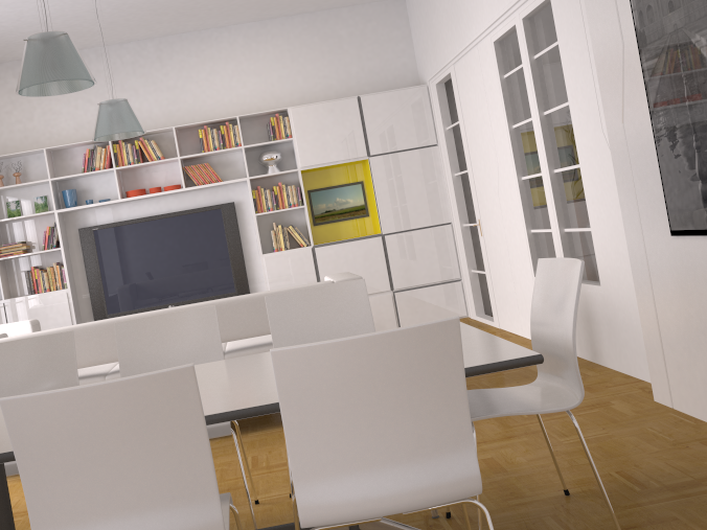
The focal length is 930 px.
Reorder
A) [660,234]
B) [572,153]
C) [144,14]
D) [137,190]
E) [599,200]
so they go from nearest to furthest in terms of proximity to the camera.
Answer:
[660,234]
[599,200]
[572,153]
[144,14]
[137,190]

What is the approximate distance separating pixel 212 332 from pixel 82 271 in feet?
19.2

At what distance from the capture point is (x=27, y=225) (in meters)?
9.58

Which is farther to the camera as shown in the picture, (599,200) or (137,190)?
(137,190)

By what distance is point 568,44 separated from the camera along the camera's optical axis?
5665 mm

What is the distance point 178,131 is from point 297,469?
308 inches

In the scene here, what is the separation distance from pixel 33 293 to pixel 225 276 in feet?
6.48

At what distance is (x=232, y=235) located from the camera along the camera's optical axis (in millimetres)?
9740

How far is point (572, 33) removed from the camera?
18.3ft

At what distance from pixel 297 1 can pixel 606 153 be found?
4854mm

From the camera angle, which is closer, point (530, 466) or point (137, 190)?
point (530, 466)

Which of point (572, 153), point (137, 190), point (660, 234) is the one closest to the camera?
point (660, 234)

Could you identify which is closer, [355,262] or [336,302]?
[336,302]

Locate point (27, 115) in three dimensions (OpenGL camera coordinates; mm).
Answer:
(-3466, 1590, -9632)

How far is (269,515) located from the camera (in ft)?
13.3

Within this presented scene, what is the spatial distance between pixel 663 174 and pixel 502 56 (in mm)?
3070

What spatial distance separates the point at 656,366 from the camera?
488 cm

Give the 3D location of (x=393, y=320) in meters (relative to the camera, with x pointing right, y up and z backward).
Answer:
(0.41, -0.57, -9.72)

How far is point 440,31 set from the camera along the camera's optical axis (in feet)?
28.7

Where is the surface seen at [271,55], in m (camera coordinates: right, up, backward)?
(-0.89, 2.26, -9.90)

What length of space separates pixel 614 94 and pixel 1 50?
664cm

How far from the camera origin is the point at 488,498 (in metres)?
3.83

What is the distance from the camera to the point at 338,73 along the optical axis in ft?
32.7
